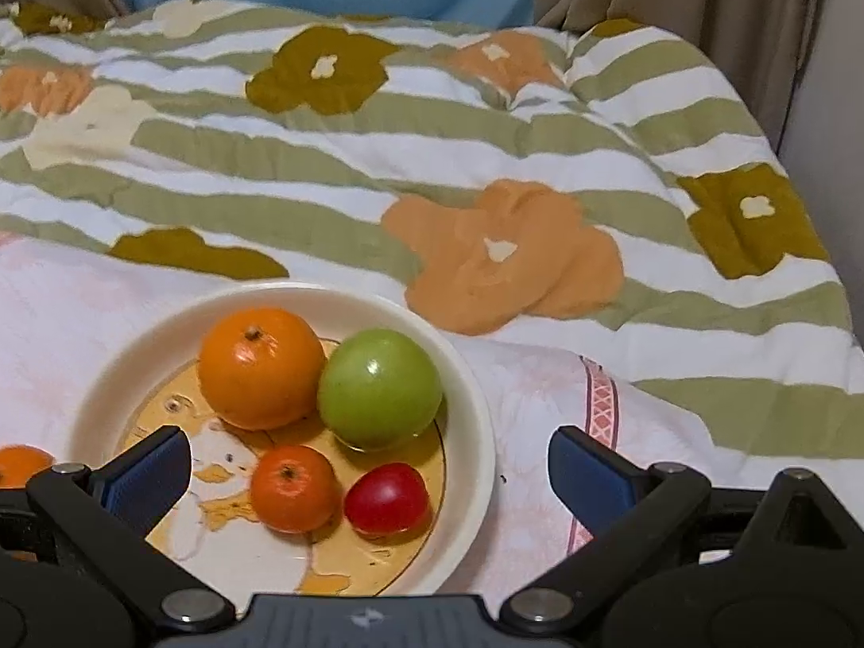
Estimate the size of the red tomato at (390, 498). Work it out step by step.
True size ≈ 3.6 cm
Edges: (344, 510), (426, 490)
Apparent size = √((426 − 344)² + (510 − 490)²) = 84 px
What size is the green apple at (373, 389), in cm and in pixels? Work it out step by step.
True size ≈ 5.5 cm
Edges: (320, 414), (433, 363)
Apparent size = √((433 − 320)² + (414 − 363)²) = 124 px
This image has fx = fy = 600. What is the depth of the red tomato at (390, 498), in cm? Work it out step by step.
Depth = focal length × true size / apparent size = 600 × 3.6 / 84 = 25.7 cm
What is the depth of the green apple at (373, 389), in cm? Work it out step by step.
Depth = focal length × true size / apparent size = 600 × 5.5 / 124 = 26.6 cm
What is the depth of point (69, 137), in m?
0.882
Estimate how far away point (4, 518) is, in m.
0.076
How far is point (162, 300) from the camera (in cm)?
36.5
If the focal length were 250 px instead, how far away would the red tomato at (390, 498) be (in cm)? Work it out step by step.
Depth = focal length × true size / apparent size = 250 × 3.6 / 84 = 10.7 cm
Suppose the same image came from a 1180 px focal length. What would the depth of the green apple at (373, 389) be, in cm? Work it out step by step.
Depth = focal length × true size / apparent size = 1180 × 5.5 / 124 = 52.3 cm
